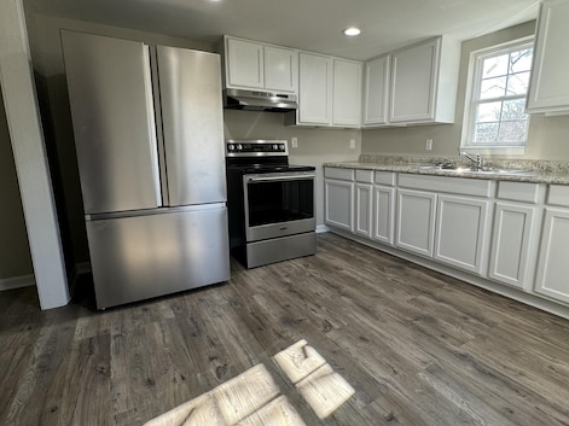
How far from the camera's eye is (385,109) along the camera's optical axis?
3.51 m

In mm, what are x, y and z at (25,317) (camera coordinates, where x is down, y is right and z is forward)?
(709, -1736, 2299)

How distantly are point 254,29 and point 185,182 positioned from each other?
60.9 inches

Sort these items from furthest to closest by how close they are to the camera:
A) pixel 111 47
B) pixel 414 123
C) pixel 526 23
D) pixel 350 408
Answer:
1. pixel 414 123
2. pixel 526 23
3. pixel 111 47
4. pixel 350 408

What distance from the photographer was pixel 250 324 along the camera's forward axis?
2102 millimetres

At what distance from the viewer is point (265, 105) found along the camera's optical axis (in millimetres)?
3148

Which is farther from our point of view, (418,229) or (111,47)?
(418,229)

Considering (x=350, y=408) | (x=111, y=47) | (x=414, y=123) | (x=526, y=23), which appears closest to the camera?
(x=350, y=408)

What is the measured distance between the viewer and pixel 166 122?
2254 mm

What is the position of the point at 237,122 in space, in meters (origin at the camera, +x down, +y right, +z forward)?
(-0.98, -0.49, 3.46)

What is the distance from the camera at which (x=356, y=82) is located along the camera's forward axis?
3.79 m

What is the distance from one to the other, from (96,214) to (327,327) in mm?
1695

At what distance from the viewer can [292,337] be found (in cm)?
193

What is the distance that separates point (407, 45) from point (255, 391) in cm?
336

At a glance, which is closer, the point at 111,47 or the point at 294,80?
the point at 111,47

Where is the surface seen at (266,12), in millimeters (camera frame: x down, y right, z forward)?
(-1571, -129, 2466)

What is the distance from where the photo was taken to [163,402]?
150 cm

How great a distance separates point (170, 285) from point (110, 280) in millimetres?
395

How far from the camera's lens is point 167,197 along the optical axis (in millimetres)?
2346

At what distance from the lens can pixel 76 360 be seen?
1.82m

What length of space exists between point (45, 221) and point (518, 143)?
3.76 meters

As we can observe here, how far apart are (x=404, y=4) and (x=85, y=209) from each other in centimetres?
266

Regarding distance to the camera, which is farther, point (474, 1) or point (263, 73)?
point (263, 73)
